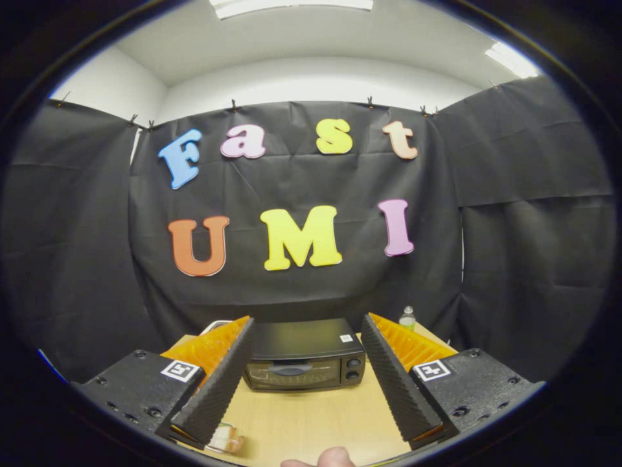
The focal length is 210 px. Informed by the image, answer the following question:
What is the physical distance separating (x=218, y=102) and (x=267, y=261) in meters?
1.132

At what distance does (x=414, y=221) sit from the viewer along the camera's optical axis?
969 mm

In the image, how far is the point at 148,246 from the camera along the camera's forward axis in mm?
772

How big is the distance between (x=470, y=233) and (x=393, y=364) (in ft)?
3.856

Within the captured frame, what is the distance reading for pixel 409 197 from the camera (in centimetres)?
96.5

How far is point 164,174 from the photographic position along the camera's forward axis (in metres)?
0.849

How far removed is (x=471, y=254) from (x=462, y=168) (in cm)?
55.9

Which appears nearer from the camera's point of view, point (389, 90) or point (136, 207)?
point (136, 207)

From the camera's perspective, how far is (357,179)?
0.984 meters

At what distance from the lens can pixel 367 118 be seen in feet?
3.370

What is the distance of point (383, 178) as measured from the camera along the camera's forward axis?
3.226 ft

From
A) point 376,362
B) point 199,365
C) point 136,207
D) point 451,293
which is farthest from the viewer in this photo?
point 451,293

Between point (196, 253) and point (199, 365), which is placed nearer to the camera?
point (199, 365)

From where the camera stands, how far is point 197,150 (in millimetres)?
885

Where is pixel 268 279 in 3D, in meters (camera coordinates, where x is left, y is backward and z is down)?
(0.184, -0.871, 0.226)

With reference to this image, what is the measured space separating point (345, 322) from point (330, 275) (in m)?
0.309

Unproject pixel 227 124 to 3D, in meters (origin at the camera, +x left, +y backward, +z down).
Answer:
(0.454, -0.921, -0.687)

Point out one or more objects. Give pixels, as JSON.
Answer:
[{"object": "clear plastic bottle", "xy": [408, 317]}, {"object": "food", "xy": [226, 442]}]
